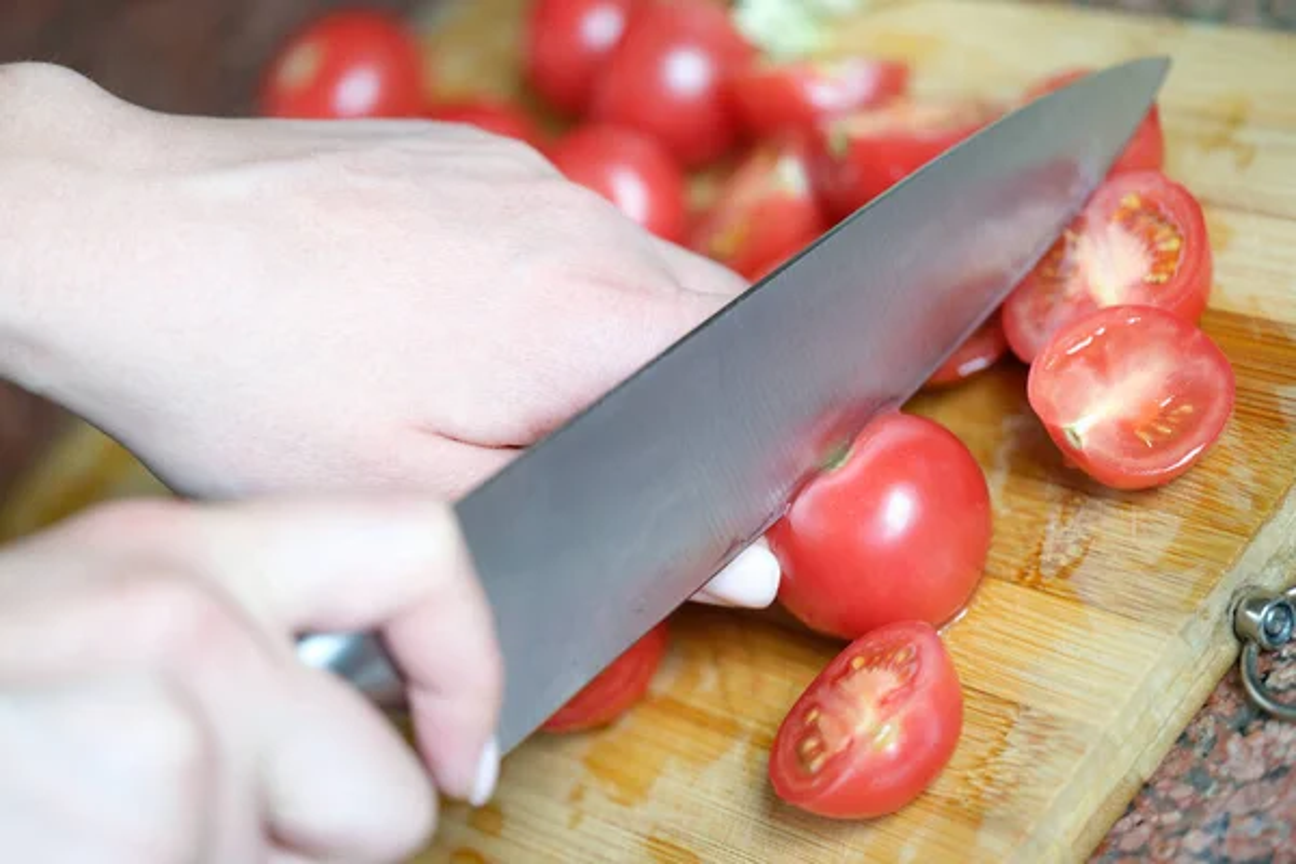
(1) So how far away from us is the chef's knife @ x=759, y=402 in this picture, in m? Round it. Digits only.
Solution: 0.47
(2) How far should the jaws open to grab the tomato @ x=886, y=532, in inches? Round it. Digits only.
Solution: 2
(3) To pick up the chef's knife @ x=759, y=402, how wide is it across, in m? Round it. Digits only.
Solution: 0.04
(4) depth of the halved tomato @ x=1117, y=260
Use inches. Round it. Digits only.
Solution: 20
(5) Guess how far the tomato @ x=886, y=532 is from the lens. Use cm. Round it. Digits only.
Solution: 47
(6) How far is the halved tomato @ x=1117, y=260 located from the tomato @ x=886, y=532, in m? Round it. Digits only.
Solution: 0.09
